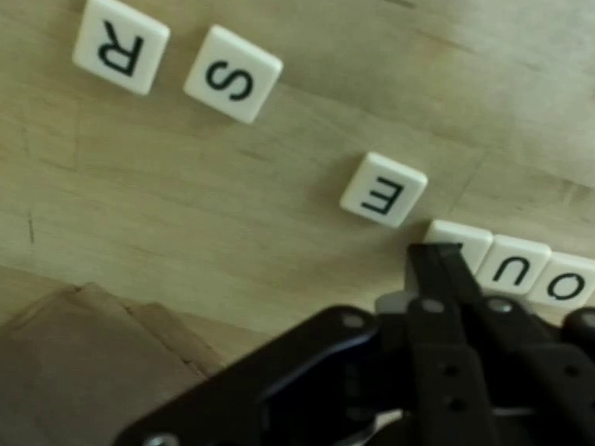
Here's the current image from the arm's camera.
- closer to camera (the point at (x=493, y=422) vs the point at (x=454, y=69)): point at (x=493, y=422)
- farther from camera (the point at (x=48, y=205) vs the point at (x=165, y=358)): point at (x=165, y=358)
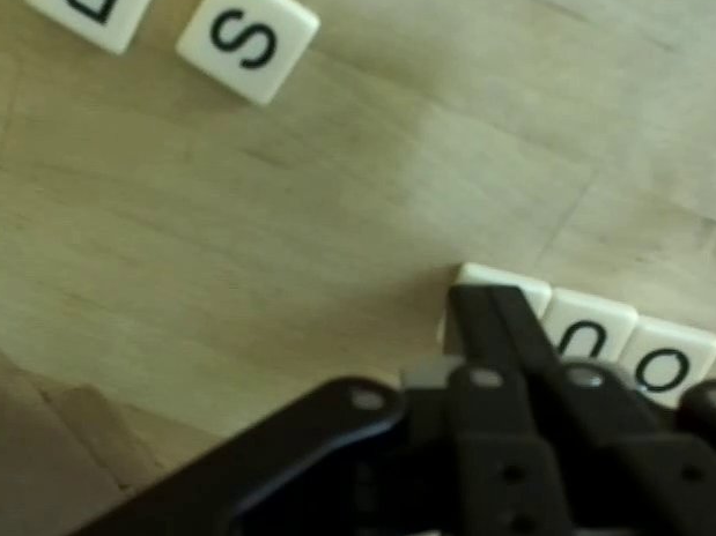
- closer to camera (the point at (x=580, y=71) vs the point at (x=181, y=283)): point at (x=580, y=71)
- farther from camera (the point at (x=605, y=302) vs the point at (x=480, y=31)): point at (x=605, y=302)
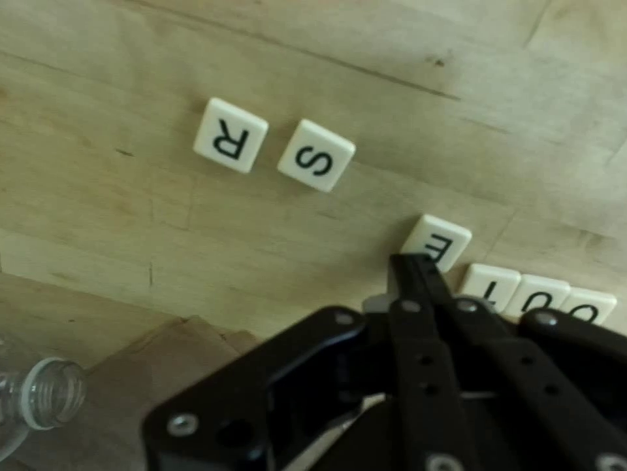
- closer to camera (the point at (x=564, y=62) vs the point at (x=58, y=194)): point at (x=564, y=62)
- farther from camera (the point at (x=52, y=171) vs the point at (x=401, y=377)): point at (x=52, y=171)
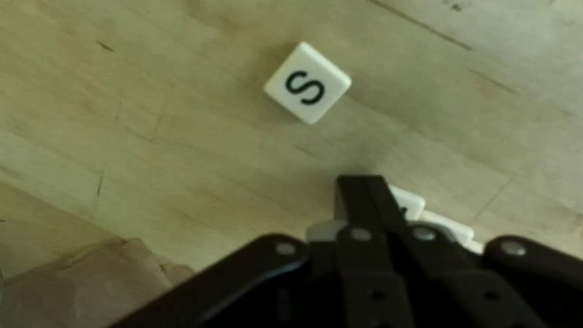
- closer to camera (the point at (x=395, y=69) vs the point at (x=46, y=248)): point at (x=395, y=69)
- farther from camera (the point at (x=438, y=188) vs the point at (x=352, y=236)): point at (x=438, y=188)
